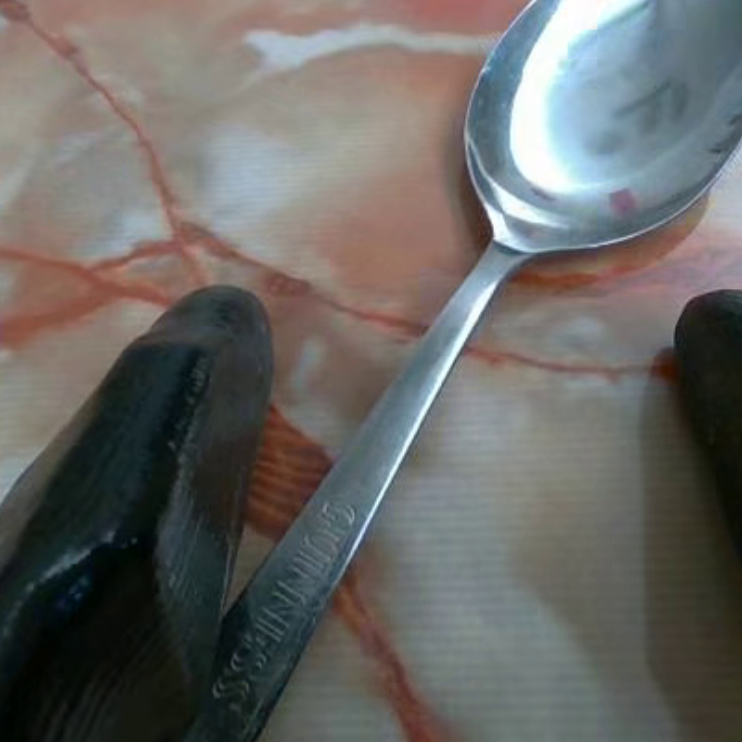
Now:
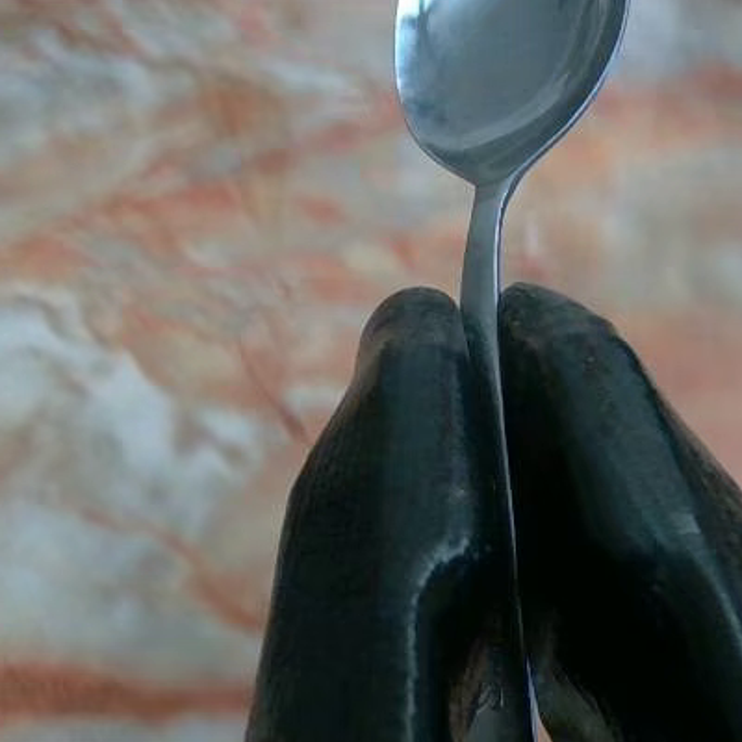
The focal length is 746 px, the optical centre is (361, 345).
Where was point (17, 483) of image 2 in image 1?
out of view
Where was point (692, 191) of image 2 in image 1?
out of view
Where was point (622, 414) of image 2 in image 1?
on the gripper
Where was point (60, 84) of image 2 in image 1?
out of view
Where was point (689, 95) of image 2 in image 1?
out of view
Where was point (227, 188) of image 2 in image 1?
out of view
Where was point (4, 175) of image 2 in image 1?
out of view
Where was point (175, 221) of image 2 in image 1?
out of view
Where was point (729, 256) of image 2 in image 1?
out of view
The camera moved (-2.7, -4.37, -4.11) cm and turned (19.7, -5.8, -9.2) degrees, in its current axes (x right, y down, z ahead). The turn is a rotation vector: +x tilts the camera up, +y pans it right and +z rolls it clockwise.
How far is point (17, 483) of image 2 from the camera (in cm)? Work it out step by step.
Match in image 1: out of view, so can't triangulate
Depth by eye ≈ 19.5 cm
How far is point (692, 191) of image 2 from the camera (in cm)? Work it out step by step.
Match in image 1: out of view, so can't triangulate
Depth by eye ≈ 31.0 cm
